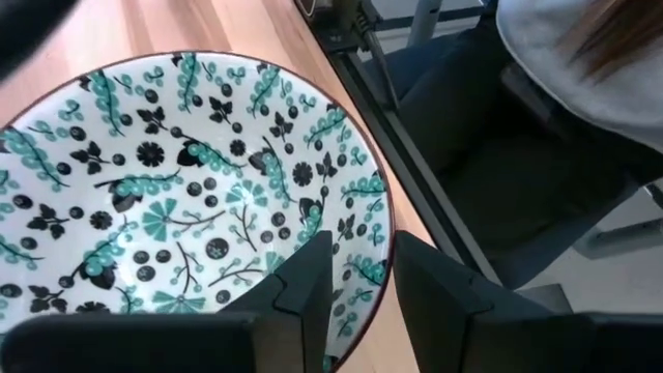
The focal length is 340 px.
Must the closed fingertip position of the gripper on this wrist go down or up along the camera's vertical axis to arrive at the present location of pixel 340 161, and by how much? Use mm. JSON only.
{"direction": "up", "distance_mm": 29}

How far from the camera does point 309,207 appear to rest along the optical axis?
0.132 meters

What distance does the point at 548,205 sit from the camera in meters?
0.507

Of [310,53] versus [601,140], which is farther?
[601,140]

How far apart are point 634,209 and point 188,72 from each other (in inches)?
42.59

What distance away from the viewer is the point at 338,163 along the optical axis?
12.0 cm

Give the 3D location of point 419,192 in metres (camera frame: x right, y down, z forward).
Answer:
(0.046, 0.001, 0.182)

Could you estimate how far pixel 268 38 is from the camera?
0.217 metres

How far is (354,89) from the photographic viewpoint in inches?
8.15

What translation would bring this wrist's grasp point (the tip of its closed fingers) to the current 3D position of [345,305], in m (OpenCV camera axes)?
(-0.007, 0.016, -0.009)

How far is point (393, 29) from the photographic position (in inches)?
52.19

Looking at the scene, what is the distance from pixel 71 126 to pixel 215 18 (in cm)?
14.6

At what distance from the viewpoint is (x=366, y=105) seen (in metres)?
0.203

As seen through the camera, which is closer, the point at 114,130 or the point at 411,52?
the point at 114,130

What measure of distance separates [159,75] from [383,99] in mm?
126

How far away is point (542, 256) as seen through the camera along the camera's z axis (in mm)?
518

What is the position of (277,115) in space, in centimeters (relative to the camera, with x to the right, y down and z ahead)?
(-2.1, -2.8, 12.5)

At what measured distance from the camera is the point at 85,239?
0.112 metres

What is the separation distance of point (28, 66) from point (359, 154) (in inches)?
7.55

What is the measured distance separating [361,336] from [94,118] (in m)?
0.108

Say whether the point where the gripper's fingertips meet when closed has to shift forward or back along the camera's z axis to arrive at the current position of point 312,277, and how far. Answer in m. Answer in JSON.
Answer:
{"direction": "back", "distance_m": 0.036}

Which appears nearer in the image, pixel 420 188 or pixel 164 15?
pixel 420 188

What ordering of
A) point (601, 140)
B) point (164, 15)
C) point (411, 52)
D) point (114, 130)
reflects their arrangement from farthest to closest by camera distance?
point (411, 52) → point (601, 140) → point (164, 15) → point (114, 130)

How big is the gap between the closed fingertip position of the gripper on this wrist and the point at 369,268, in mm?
10

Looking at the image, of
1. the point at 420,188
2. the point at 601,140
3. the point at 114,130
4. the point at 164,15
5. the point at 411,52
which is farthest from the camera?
the point at 411,52

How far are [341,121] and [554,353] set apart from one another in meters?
0.090

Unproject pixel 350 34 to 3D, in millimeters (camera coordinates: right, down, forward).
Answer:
(10, -90, 194)
